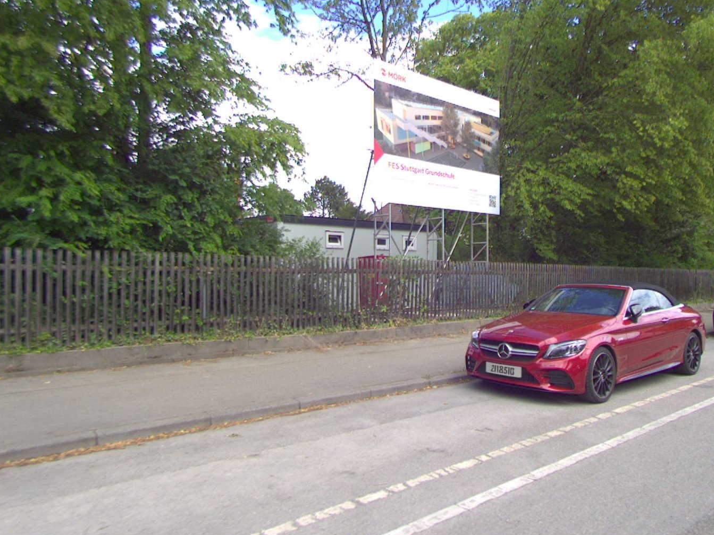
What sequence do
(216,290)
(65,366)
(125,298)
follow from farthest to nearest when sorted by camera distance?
(216,290), (125,298), (65,366)

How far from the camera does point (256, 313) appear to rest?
8.44 m

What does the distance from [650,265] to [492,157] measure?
7.02 metres

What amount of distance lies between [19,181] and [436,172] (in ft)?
27.7

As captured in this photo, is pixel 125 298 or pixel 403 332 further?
pixel 403 332

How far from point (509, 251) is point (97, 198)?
1446 centimetres

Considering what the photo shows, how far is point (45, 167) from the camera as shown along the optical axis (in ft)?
22.6

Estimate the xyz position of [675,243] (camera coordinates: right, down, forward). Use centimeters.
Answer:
(1233, -88, 1972)

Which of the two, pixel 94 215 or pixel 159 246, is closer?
pixel 94 215

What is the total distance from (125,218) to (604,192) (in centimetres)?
1427

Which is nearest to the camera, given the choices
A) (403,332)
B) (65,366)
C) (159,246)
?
(65,366)

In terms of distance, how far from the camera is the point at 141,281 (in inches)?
307

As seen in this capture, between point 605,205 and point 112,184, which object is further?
point 605,205

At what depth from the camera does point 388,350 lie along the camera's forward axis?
8.91 meters

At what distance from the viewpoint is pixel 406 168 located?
474 inches

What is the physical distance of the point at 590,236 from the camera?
50.8 ft

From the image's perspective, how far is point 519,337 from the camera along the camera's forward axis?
6324 millimetres

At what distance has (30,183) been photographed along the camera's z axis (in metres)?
6.91

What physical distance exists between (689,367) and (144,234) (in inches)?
329

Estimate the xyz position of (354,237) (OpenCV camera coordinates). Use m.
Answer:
(-0.06, -0.83, 15.39)

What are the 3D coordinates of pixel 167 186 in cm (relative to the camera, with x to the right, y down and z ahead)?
(-280, -116, 803)

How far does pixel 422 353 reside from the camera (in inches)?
344

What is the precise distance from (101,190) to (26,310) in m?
1.71
